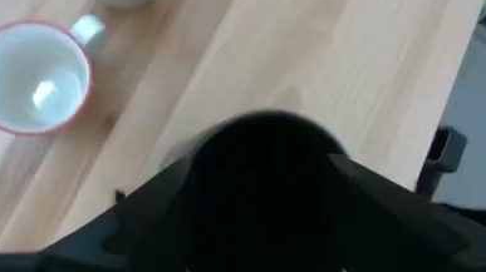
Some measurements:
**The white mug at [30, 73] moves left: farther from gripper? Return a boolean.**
true

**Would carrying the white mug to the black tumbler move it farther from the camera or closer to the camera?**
closer

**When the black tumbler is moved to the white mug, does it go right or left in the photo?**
left

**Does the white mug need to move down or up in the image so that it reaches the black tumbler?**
down

